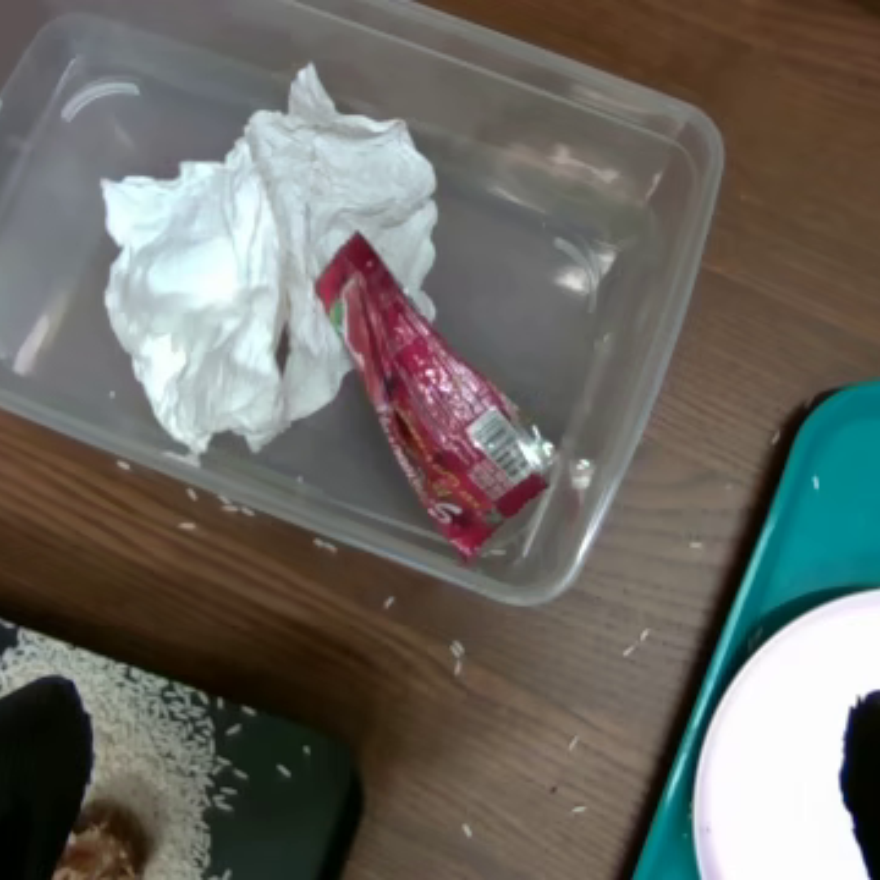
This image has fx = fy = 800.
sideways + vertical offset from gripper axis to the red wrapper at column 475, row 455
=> right by 2 millimetres; down by 84 millimetres
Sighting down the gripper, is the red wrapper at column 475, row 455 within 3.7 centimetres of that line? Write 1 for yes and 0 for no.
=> 0
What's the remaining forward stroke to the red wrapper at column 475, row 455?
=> 236 millimetres
